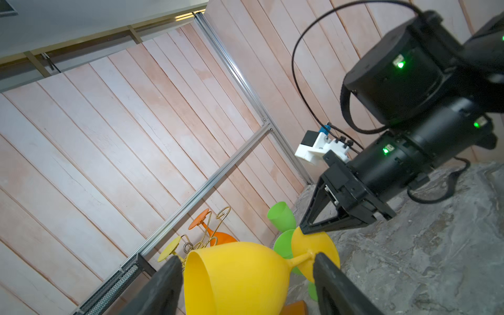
(1) For this image, determine the depth of the yellow disc at (x=315, y=243). Answer in a sentence.
Solution: The distance from the camera to the yellow disc at (x=315, y=243) is 0.23 metres.
(2) Sideways adjustment for the yellow disc at (x=315, y=243)? Answer in a sentence.
Solution: The arm's lateral step to align the jaws with the yellow disc at (x=315, y=243) is 0.09 metres right.
